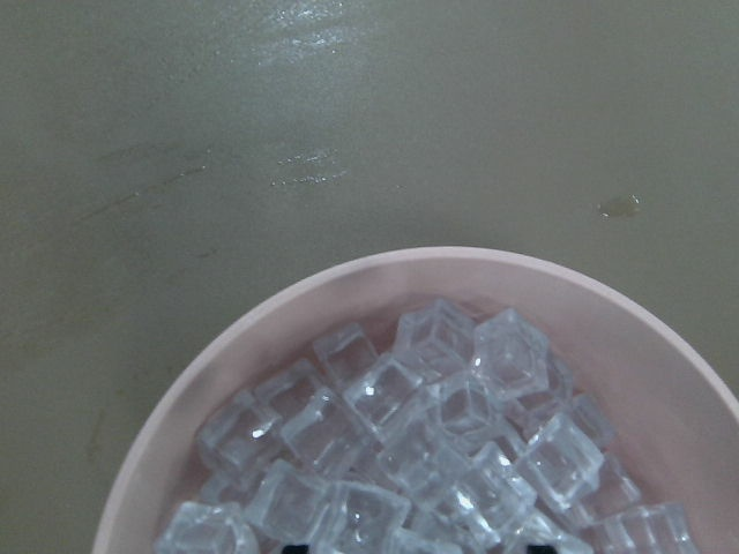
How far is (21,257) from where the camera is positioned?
0.819ft

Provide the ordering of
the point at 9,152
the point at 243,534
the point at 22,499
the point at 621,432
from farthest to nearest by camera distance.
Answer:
the point at 9,152
the point at 22,499
the point at 621,432
the point at 243,534

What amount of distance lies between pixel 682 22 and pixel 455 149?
15.2 cm

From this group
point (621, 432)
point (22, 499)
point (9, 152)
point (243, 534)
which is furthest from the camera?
point (9, 152)

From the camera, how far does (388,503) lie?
0.580 feet

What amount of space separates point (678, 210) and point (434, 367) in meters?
0.172

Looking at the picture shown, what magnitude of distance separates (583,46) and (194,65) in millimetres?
206

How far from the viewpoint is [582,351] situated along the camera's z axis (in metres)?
0.187

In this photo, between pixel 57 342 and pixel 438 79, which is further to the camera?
pixel 438 79

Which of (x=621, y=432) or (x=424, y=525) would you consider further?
(x=621, y=432)

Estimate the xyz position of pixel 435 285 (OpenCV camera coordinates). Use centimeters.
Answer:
(2.2, 0.3, 17.8)

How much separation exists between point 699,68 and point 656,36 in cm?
2.9

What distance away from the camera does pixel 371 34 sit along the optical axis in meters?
0.281

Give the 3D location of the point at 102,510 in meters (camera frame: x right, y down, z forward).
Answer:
(-0.117, 0.103, 0.232)

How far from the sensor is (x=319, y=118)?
10.64 inches

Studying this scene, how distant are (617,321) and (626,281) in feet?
0.358

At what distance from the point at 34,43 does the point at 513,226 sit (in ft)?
0.850

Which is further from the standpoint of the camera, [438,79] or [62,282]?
[438,79]

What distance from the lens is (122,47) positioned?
272mm

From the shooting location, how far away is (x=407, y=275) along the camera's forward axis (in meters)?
0.171

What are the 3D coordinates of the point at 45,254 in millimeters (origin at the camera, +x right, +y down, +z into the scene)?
(-153, -10, 251)

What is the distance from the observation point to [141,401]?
0.791 feet

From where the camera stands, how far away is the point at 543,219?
0.268 meters
